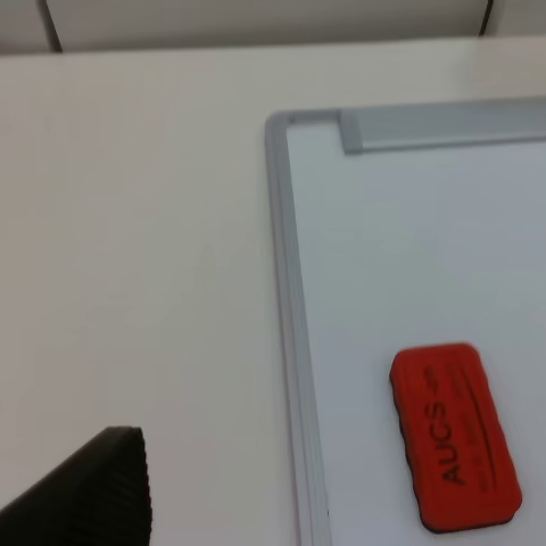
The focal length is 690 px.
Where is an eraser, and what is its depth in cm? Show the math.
Position in the image: (454, 437)
Edges: (405, 447), (499, 426)
Apparent span = sqrt((499 - 405)^2 + (447 - 426)^2) = 96 px
True span: about 5.8 cm
Depth = focal length * true span / apparent span = 690 * 5.8 / 96 = 41.7 cm
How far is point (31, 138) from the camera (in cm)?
55.1
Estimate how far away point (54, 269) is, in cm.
48.7
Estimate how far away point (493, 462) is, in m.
0.401
